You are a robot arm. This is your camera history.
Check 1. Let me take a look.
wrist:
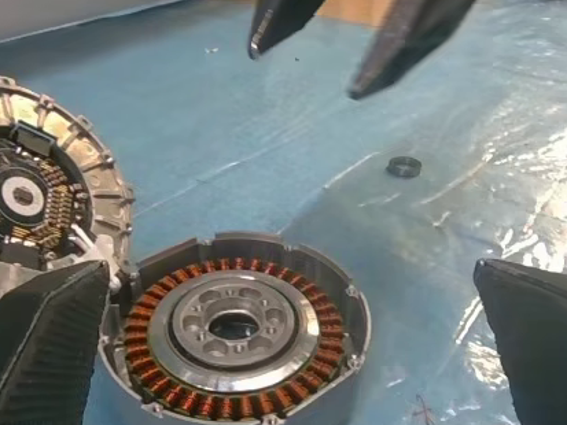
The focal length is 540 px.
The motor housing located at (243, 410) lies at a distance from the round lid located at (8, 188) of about 0.113 m.
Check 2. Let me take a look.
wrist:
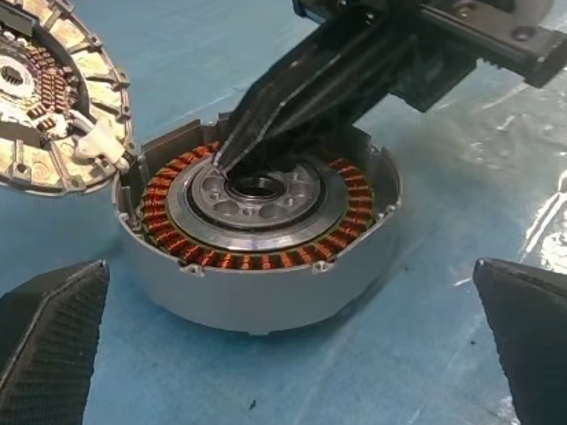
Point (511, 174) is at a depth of 0.240 m.
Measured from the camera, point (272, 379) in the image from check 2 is 0.157 m away.
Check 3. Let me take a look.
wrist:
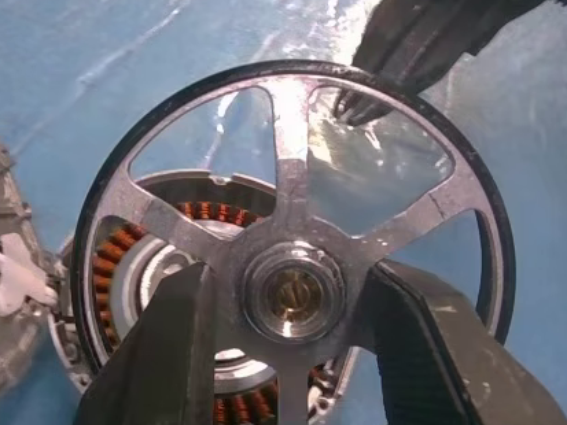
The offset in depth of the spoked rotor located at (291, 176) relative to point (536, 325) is -0.129 m.
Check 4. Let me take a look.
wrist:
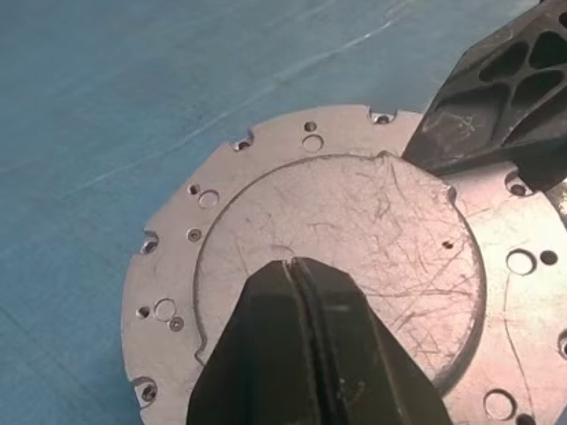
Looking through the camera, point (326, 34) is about 0.270 m away.
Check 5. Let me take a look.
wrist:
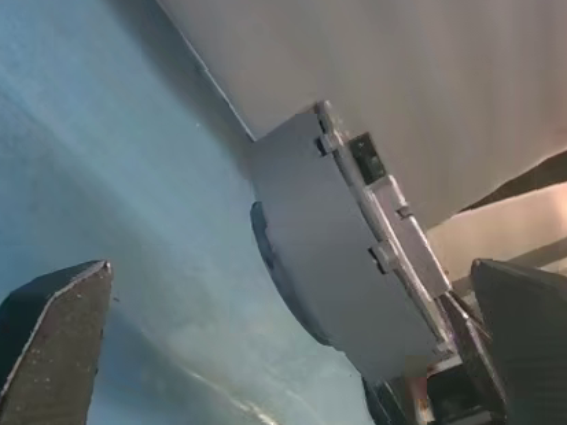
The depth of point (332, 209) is 0.138 m.
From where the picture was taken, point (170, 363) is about 0.232 m away.
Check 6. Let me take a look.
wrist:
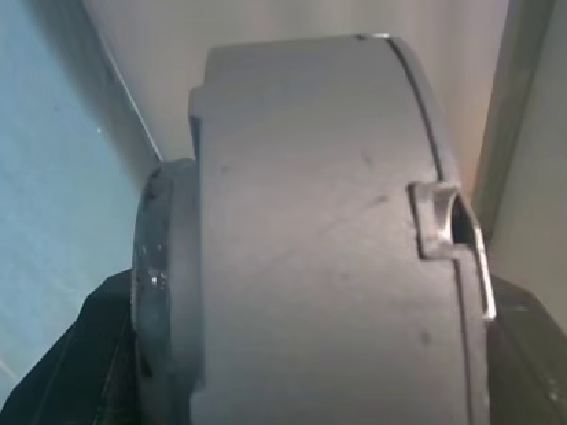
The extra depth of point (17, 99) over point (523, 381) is 0.210 m.
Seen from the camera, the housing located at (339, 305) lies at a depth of 0.062 m.
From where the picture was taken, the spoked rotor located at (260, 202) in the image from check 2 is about 0.170 m away.
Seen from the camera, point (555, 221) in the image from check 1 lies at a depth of 0.309 m.
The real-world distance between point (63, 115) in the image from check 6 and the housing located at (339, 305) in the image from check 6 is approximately 0.331 m.
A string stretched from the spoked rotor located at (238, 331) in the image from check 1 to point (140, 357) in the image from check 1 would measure 0.036 m.
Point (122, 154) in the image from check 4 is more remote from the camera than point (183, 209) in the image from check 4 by 0.076 m.
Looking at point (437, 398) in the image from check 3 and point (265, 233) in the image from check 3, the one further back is point (265, 233) in the image from check 3.
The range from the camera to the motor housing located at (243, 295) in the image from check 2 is 0.148 m.
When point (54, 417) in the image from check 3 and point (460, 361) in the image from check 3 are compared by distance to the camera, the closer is point (460, 361) in the image from check 3.
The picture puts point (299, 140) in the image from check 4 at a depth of 0.134 m.
